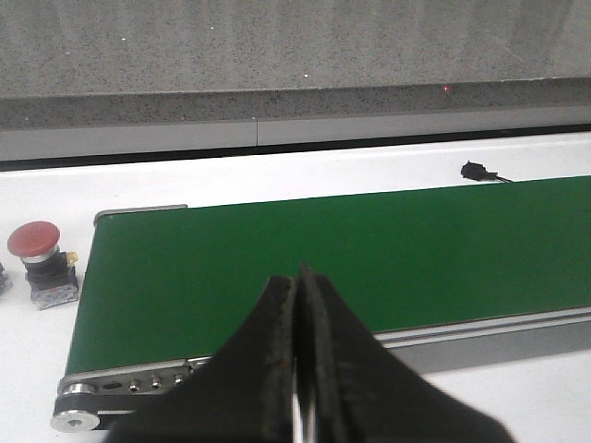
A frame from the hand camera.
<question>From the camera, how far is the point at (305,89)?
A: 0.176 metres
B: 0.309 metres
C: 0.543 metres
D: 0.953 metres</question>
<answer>C</answer>
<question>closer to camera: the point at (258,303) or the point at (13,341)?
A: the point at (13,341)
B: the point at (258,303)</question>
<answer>B</answer>
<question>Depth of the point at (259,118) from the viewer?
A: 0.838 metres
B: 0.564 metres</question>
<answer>B</answer>
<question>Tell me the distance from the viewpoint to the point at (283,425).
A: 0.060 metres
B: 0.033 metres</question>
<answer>A</answer>
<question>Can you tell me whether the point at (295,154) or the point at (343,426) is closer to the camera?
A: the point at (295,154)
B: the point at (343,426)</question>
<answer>B</answer>
